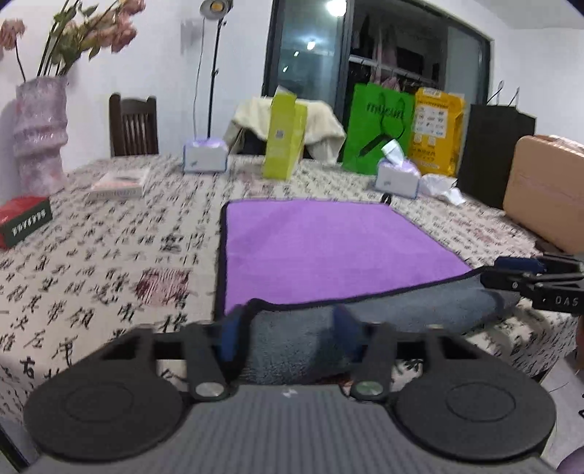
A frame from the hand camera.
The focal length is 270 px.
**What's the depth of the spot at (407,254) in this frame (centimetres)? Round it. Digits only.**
29

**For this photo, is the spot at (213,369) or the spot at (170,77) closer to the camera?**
spot at (213,369)

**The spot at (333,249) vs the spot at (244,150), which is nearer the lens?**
spot at (333,249)

